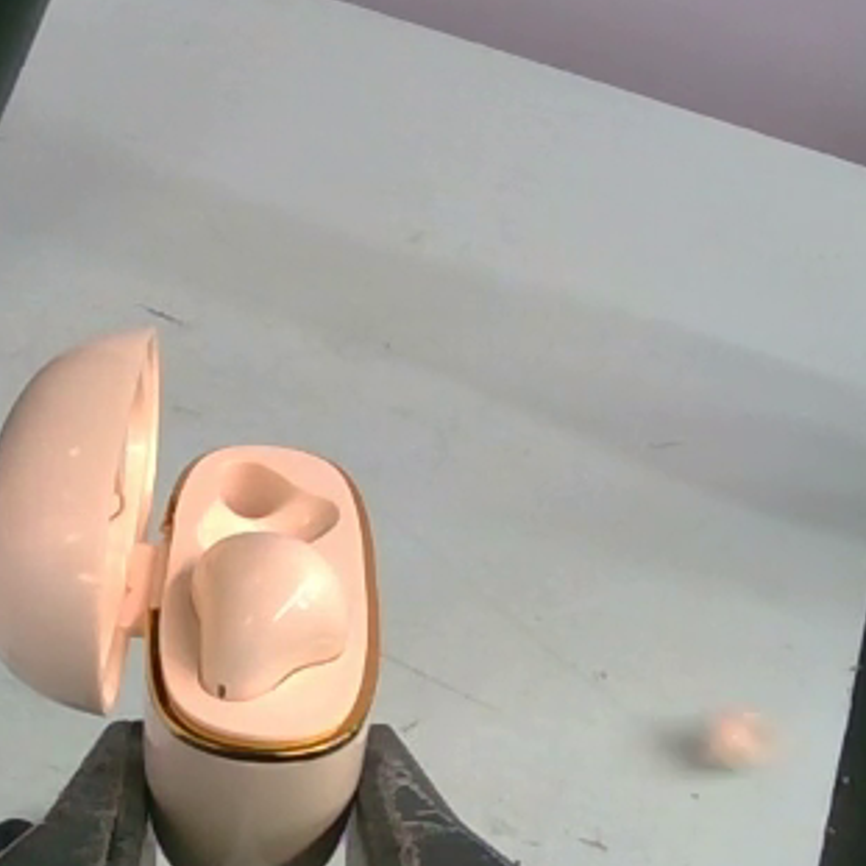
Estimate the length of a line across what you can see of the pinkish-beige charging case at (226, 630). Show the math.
Physical span ≈ 4.9 cm
Edges: (25, 391), (354, 783)
Apparent span = √((354 − 25)² + (783 − 391)²) = 512 px
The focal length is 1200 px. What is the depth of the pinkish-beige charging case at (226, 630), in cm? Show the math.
Depth = focal length × physical span / apparent span = 1200 × 4.9 / 512 = 11.5 cm
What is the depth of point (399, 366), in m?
0.45
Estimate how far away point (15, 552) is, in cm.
10.4
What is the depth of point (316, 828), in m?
0.12
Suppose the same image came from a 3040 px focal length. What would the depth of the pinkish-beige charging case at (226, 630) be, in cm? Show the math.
Depth = focal length × physical span / apparent span = 3040 × 4.9 / 512 = 29.1 cm
